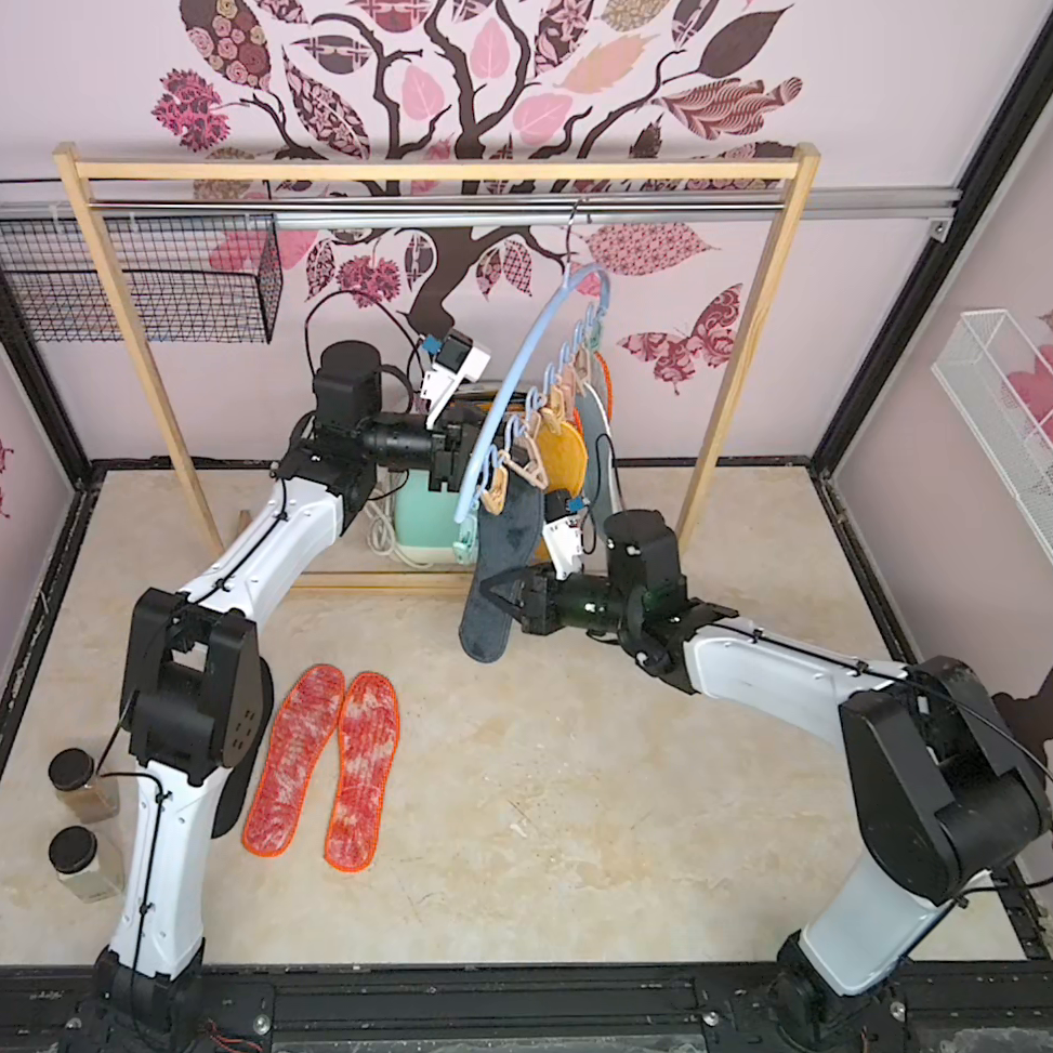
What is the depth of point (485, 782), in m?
0.913
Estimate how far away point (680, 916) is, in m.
0.825
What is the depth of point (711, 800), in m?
0.900
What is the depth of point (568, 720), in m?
0.960
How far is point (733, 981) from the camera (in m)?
0.770
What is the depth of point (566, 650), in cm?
102.3
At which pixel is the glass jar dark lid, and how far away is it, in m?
(89, 795), 0.823 m
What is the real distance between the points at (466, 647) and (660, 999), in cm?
39.6
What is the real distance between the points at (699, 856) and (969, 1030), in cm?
27.1
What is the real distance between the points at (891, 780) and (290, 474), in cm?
51.6
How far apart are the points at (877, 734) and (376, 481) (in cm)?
47.5
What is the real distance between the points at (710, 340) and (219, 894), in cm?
96.0
